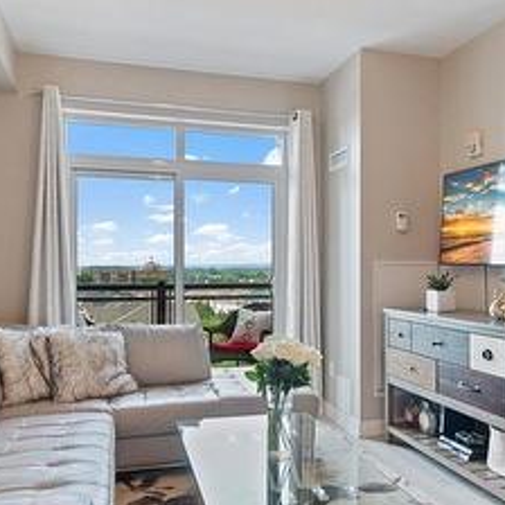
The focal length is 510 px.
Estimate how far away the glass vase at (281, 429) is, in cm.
218.0
